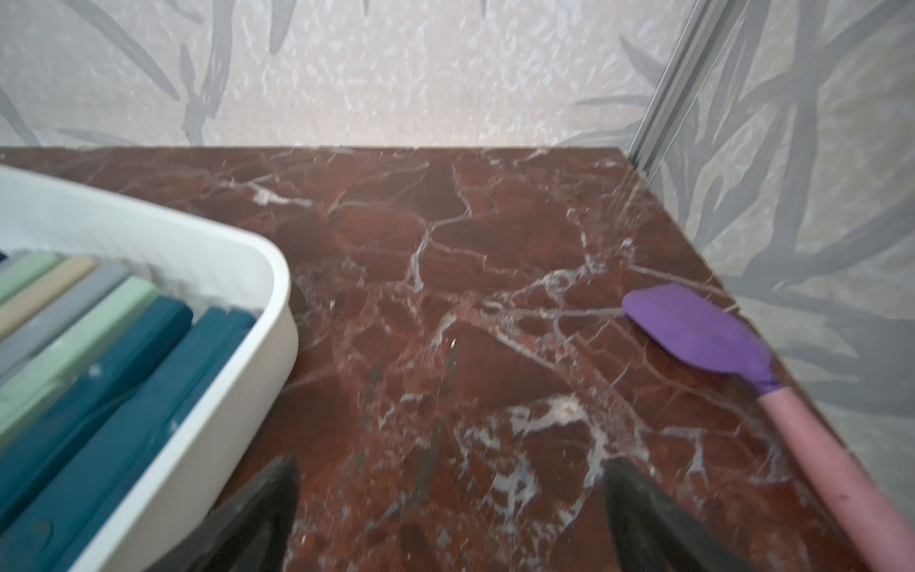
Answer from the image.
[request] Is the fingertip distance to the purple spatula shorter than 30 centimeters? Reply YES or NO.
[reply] YES.
